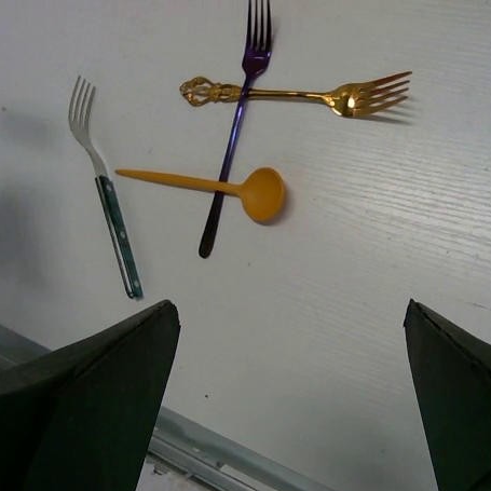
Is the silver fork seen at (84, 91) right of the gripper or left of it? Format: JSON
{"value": "left"}

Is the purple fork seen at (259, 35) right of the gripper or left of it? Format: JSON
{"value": "left"}

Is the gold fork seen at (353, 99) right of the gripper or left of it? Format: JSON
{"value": "right"}

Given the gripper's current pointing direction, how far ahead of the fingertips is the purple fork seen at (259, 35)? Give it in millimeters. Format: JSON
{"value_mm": 286}

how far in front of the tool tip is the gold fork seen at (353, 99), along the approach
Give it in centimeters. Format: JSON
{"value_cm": 21.7}

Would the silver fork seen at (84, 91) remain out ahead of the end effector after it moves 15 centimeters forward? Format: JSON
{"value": true}

